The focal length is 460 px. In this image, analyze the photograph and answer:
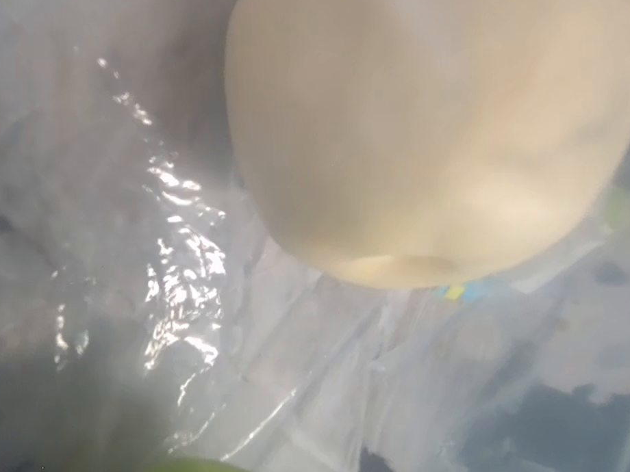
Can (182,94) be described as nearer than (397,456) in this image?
Yes

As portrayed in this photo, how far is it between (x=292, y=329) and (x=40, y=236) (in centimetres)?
9.7

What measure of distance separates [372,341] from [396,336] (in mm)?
27

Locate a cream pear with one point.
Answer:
(440, 79)

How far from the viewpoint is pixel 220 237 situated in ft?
0.39

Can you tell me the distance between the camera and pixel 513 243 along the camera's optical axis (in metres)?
0.09

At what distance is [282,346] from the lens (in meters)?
0.15

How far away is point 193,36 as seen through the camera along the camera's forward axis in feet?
0.31

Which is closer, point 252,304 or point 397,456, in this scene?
point 252,304

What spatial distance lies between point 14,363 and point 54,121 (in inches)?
1.68

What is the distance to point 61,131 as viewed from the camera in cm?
7.5

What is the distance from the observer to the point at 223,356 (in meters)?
0.13

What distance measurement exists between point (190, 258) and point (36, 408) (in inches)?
1.79

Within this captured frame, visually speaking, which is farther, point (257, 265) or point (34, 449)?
point (257, 265)

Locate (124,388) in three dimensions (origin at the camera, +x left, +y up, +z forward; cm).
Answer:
(4.4, -3.3, 10.1)

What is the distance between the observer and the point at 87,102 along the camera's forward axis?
3.06 inches

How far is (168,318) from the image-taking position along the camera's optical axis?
108 mm

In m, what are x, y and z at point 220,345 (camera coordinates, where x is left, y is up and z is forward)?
(0.027, -0.029, 0.128)
